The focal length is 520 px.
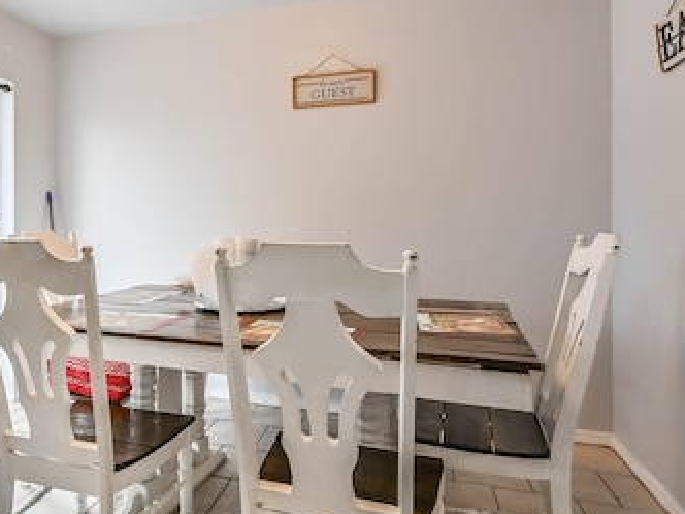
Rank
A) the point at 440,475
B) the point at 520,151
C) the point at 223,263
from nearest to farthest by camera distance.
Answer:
the point at 223,263
the point at 440,475
the point at 520,151

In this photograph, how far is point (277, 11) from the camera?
10.0ft

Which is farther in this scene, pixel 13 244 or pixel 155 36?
pixel 155 36

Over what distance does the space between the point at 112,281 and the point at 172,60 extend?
1556mm

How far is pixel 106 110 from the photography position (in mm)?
3281

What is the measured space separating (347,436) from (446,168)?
208cm

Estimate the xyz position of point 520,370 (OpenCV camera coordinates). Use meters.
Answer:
(0.42, 0.27, 1.46)

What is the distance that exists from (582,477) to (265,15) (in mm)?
2895

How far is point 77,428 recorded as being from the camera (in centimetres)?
154

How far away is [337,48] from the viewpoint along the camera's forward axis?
3043mm

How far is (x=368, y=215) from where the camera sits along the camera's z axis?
10.2 ft

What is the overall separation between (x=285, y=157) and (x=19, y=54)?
1.89 m

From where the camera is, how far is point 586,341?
165 cm

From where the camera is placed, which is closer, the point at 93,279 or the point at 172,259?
the point at 93,279

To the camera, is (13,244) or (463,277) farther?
(463,277)

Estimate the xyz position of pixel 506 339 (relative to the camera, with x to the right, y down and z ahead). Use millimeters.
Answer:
(457, 233, 1713)

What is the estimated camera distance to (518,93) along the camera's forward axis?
2.95 meters

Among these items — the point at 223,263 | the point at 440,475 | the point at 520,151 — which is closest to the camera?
the point at 223,263

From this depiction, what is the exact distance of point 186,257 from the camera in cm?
330

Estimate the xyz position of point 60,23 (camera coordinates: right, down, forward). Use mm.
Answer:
(-1878, -1557, 3034)

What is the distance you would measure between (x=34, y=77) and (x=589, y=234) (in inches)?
137

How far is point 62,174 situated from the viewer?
335cm

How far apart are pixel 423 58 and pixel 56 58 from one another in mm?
2522
